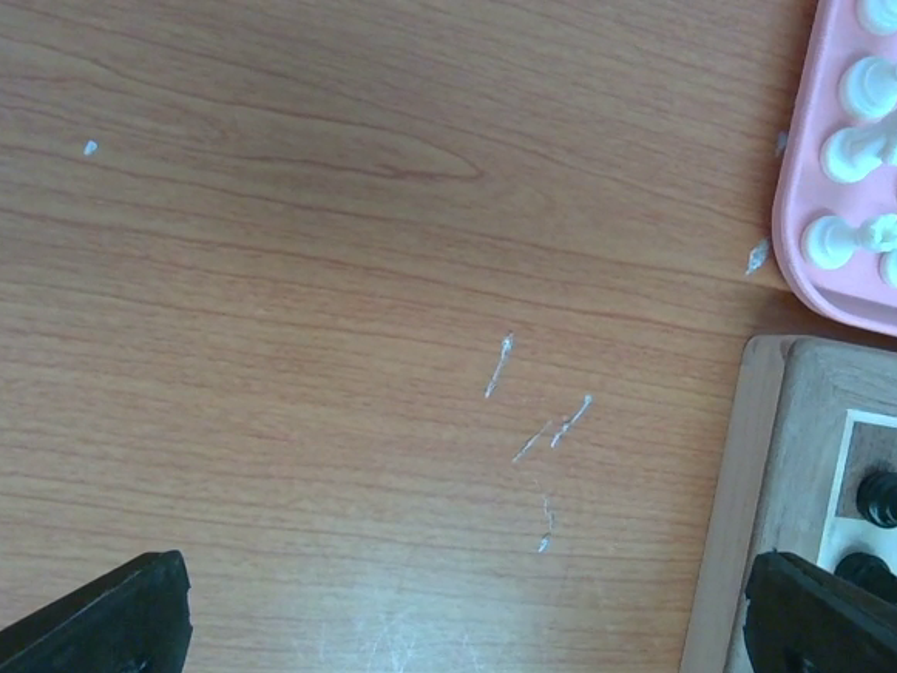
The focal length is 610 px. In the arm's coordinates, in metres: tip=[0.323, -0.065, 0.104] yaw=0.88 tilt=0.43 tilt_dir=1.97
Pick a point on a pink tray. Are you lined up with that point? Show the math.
Pink tray: pixel (851, 294)
Going straight down, the gripper lands at: (403, 470)
Offset right in the image: about 0.155 m
Offset up in the image: about 0.056 m
Image right, in the arm's axes = (cos(yaw), sin(yaw)) = (cos(0.88), sin(0.88)) = (0.637, 0.771)
Image up, in the arm's axes = (-sin(yaw), cos(yaw)) = (-0.771, 0.637)
Move = offset right * image right + offset up * image up = 0.155 * (0.637, 0.771) + 0.056 * (-0.771, 0.637) = (0.056, 0.155) m
New position = tip + move = (0.323, -0.065) + (0.056, 0.155) = (0.379, 0.090) m
Length of the move = sqrt(0.056^2 + 0.155^2) = 0.165 m
Lined up (within 0.02 m)? 0.165 >= 0.02, so no
